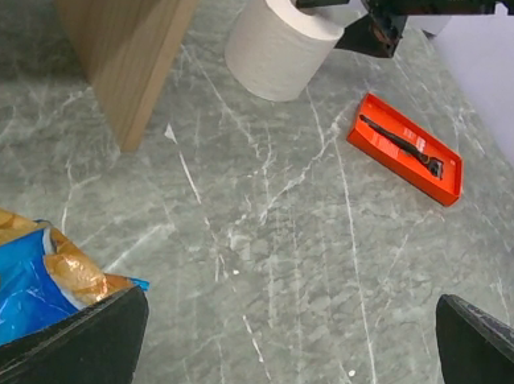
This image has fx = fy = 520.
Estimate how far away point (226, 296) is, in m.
0.455
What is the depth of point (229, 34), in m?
0.659
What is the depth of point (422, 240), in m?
0.639
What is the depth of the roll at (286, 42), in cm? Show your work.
Real size ≈ 10.5 cm
Opposite edges: (242, 13), (320, 65)
Apparent size = √((320 - 242)² + (65 - 13)²) = 94 px
Depth = focal length × real size / apparent size = 520 × 10.5 / 94 = 58.1 cm
